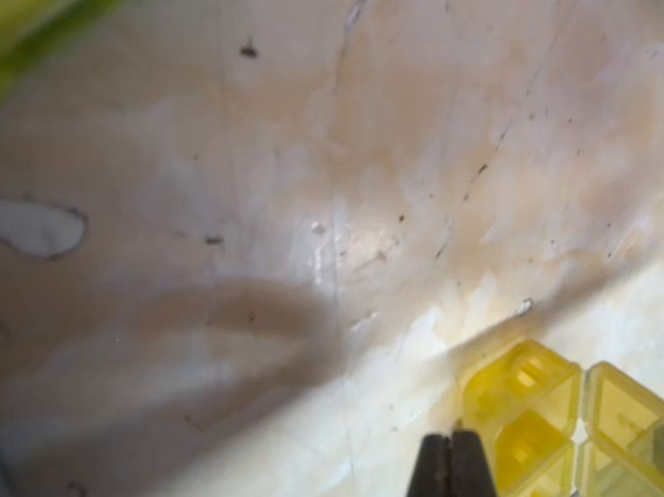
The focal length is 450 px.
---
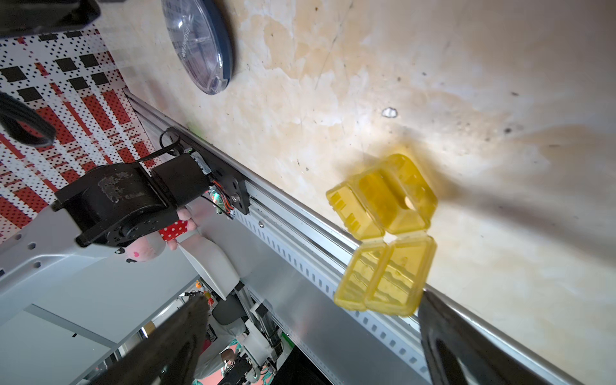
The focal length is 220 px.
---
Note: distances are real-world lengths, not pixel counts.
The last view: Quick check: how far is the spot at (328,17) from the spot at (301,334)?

about 0.546m

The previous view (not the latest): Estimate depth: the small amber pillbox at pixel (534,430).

about 0.128m

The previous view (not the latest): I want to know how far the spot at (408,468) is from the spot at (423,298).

about 0.054m

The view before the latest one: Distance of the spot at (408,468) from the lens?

about 0.143m

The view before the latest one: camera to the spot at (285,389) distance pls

about 0.112m

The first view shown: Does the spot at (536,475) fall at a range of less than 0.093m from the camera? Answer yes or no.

no

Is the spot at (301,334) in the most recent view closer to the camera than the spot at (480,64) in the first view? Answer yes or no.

no

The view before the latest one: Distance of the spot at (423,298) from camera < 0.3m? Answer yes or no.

yes

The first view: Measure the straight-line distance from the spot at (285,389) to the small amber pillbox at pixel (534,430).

about 0.074m

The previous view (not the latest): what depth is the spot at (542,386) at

about 0.128m

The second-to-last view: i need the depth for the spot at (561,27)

about 0.111m

